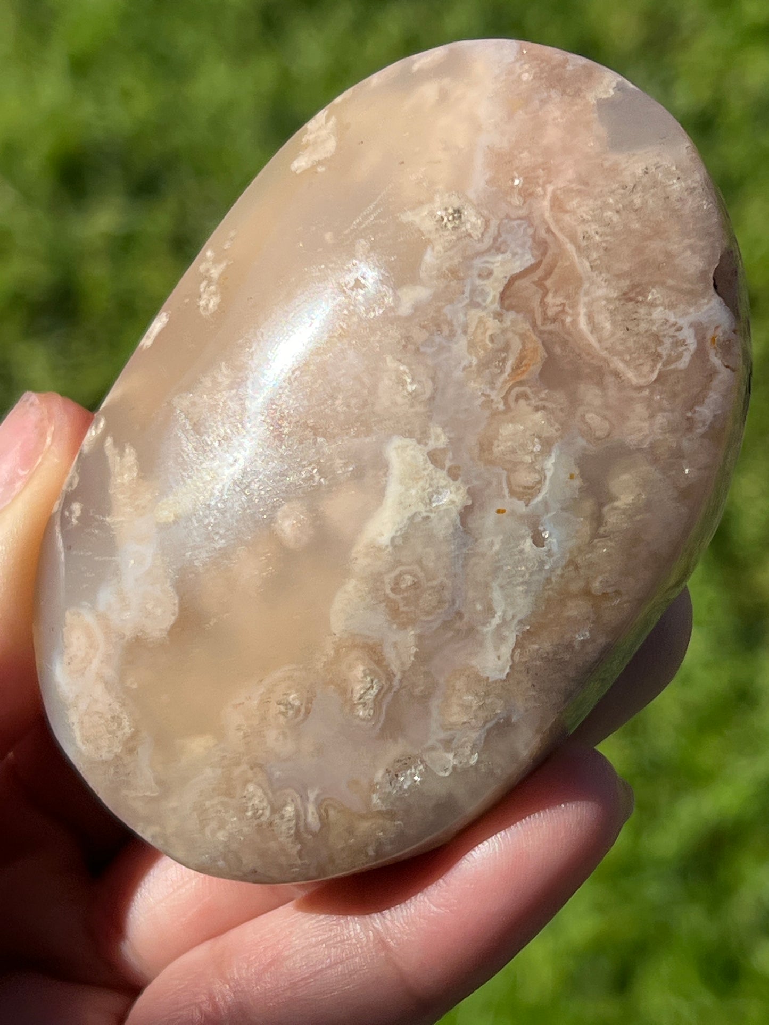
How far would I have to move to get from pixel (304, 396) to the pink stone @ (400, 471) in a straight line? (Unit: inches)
0.4
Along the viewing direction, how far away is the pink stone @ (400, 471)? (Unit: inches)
5.2
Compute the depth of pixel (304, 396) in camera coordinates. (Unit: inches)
5.3
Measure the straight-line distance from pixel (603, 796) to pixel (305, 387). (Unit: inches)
1.7
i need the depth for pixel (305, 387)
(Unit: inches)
5.3
